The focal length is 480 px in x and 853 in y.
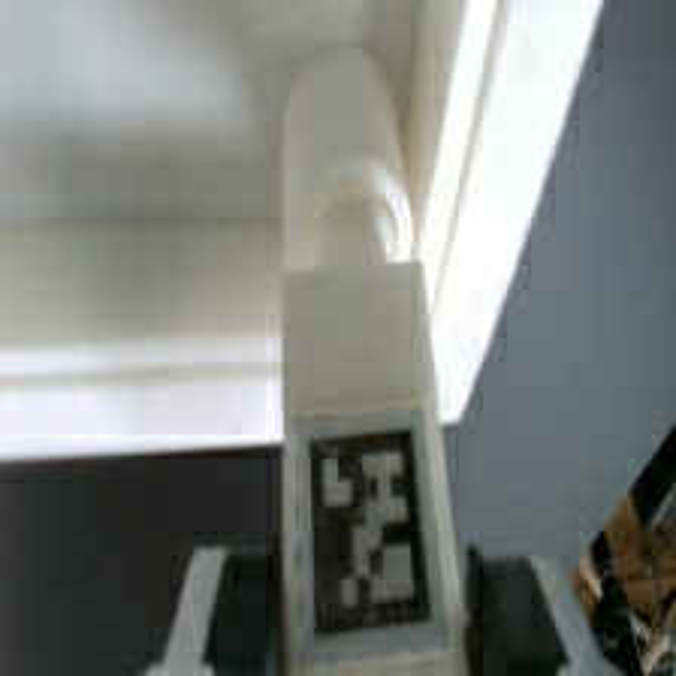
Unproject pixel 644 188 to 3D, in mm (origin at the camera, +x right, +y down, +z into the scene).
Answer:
(106, -28, 168)

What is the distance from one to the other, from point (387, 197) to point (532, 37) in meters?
0.035

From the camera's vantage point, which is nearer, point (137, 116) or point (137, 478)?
point (137, 116)

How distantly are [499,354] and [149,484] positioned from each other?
0.514 ft

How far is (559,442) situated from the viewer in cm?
24.3

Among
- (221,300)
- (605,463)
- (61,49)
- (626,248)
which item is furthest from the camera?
(605,463)

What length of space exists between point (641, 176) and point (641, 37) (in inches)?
1.39

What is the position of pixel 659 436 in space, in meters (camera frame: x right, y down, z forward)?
(0.168, 0.031, 0.254)

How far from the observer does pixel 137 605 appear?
0.268m

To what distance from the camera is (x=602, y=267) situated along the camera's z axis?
18.4 cm

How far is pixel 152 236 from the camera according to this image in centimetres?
14.0

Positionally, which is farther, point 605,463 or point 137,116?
point 605,463

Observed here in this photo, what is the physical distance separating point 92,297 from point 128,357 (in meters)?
0.014

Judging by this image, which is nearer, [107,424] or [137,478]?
[107,424]

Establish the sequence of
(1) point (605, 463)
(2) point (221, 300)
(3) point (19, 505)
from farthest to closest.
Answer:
(1) point (605, 463)
(3) point (19, 505)
(2) point (221, 300)

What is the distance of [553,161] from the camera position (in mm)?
157

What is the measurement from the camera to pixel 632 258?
7.24 inches

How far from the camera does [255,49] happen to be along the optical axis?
0.397 ft

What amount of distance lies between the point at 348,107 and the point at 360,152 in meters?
0.010

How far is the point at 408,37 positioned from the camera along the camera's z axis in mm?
125

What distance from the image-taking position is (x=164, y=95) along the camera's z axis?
4.87 inches

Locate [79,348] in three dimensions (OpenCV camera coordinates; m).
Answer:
(-0.069, 0.002, 0.125)

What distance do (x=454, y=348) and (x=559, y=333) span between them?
0.079 m
